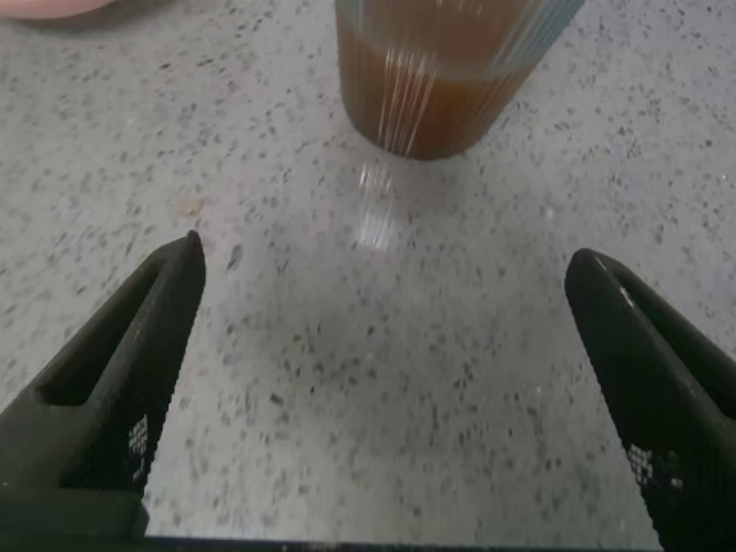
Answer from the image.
Input: Which is nearer in depth, pixel column 551, row 28 or pixel column 339, row 457?
Output: Pixel column 551, row 28.
Input: Quick one: depth of pixel column 221, row 51?
Output: Approx. 21.9 centimetres.
Input: depth of pixel column 528, row 220
Output: Approx. 21.0 centimetres.
Input: Along the viewing direction, how far away is pixel column 88, row 183?
Output: Approx. 19.8 centimetres.
Input: What is the depth value of pixel column 278, row 249?
Output: Approx. 19.8 centimetres.
Input: So how far is pixel column 88, row 183 from pixel column 339, row 457?
Output: Approx. 14.8 centimetres.
